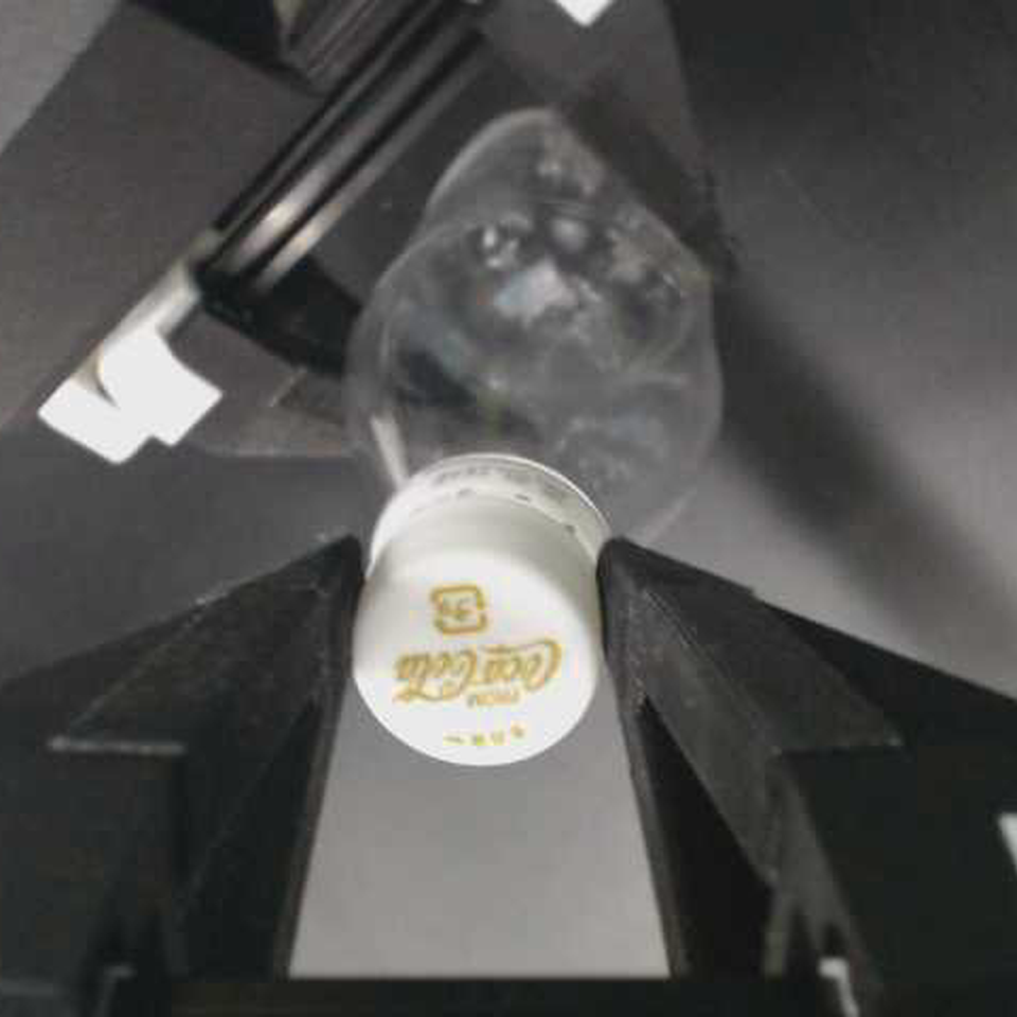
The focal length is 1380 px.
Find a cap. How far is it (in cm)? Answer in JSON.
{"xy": [479, 651], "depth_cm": 16.1}
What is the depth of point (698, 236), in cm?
25.9
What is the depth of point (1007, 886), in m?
0.078
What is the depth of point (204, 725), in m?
0.099
